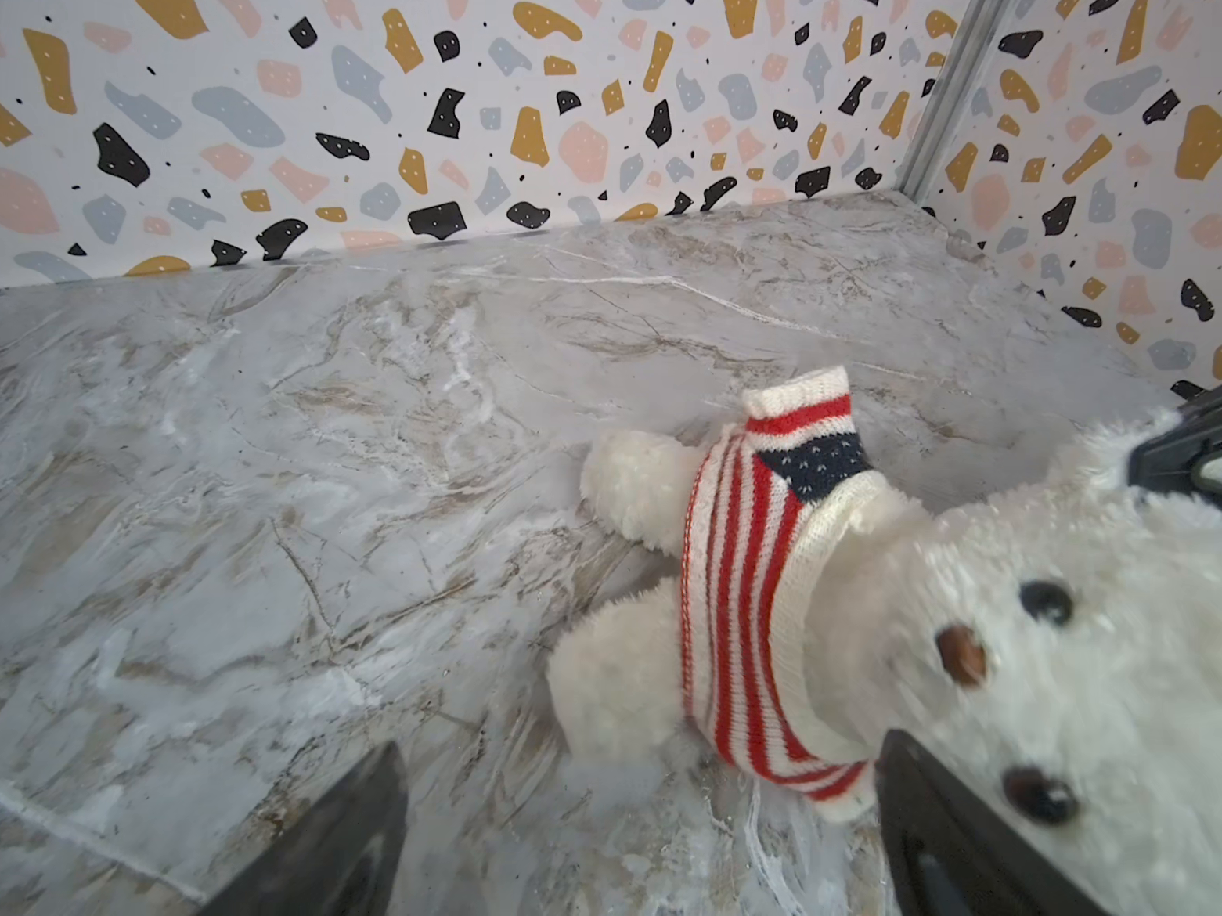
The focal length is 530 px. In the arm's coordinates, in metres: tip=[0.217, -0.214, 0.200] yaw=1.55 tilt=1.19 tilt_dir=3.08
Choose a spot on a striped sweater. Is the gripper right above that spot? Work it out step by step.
Striped sweater: pixel (787, 477)
Spot straight below the gripper: (586, 893)
Offset right in the picture ≈ 0.072 m
Offset up in the picture ≈ 0.121 m
Picture right, in the arm's axes = (cos(yaw), sin(yaw)) = (cos(1.55), sin(1.55)) = (0.021, 1.000)
Picture up, in the arm's axes = (-sin(yaw), cos(yaw)) = (-1.000, 0.021)
Move = offset right × picture right + offset up × picture up = 0.072 × (0.021, 1.000) + 0.121 × (-1.000, 0.021) = (-0.119, 0.075) m
Target = tip + move = (0.217, -0.214) + (-0.119, 0.075) = (0.098, -0.139) m
Distance to move = √((-0.119)² + 0.075²) = 0.141 m
Lined up (within 0.02 m)? 0.141 ≥ 0.02, so no
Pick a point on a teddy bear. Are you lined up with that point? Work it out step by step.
Teddy bear: pixel (1105, 640)
Spot straight below the gripper: (586, 893)
Offset right in the picture ≈ 0.118 m
Offset up in the picture ≈ 0.031 m
Picture right, in the arm's axes = (cos(yaw), sin(yaw)) = (cos(1.55), sin(1.55)) = (0.021, 1.000)
Picture up, in the arm's axes = (-sin(yaw), cos(yaw)) = (-1.000, 0.021)
Move = offset right × picture right + offset up × picture up = 0.118 × (0.021, 1.000) + 0.031 × (-1.000, 0.021) = (-0.029, 0.119) m
Target = tip + move = (0.217, -0.214) + (-0.029, 0.119) = (0.188, -0.095) m
Distance to move = √((-0.029)² + 0.119²) = 0.122 m
Lined up (within 0.02 m)? 0.122 ≥ 0.02, so no
